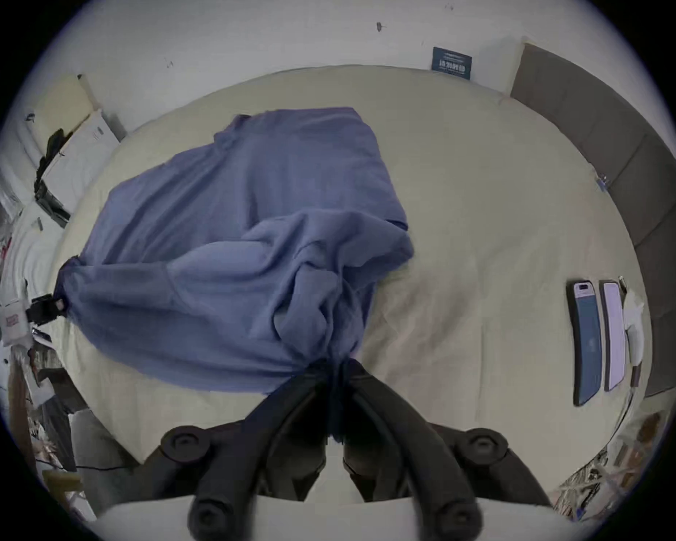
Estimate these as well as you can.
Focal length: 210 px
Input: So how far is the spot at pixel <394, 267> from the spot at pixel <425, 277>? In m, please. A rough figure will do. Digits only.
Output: 0.03
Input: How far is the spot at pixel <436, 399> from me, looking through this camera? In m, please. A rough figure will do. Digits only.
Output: 0.12
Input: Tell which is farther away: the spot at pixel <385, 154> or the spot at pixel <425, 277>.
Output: spot at pixel <385, 154>
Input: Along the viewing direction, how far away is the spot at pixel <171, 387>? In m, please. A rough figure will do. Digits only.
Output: 0.13
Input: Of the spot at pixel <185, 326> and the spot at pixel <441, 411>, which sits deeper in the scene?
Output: spot at pixel <185, 326>
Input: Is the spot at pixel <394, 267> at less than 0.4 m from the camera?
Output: yes
